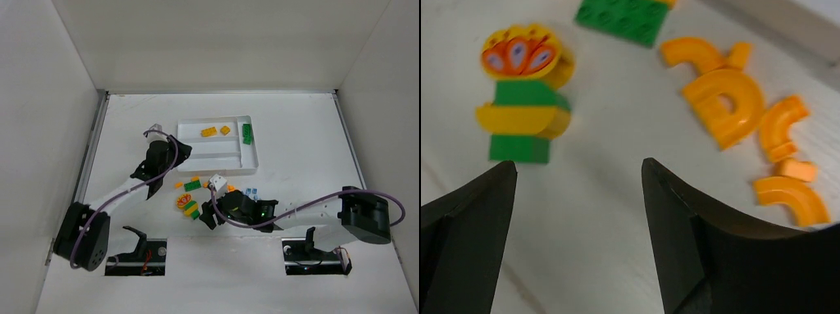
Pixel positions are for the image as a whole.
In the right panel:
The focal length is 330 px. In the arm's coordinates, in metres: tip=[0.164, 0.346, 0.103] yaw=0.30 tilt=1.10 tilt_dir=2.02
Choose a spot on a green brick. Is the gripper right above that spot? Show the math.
Green brick: pixel (621, 14)
Spot straight below the gripper: (617, 175)
Offset right in the image ≈ 0.011 m
Offset up in the image ≈ 0.112 m
Image right, in the arm's axes = (cos(yaw), sin(yaw)) = (cos(0.30), sin(0.30)) = (0.955, 0.296)
Image up, in the arm's axes = (-sin(yaw), cos(yaw)) = (-0.296, 0.955)
Move = offset right · image right + offset up · image up = 0.011 · (0.955, 0.296) + 0.112 · (-0.296, 0.955) = (-0.023, 0.110) m
Target = tip + move = (0.164, 0.346) + (-0.023, 0.110) = (0.141, 0.456) m
Length of the move = √((-0.023)² + 0.110²) = 0.112 m
Lined up (within 0.02 m)? 0.112 ≥ 0.02, so no
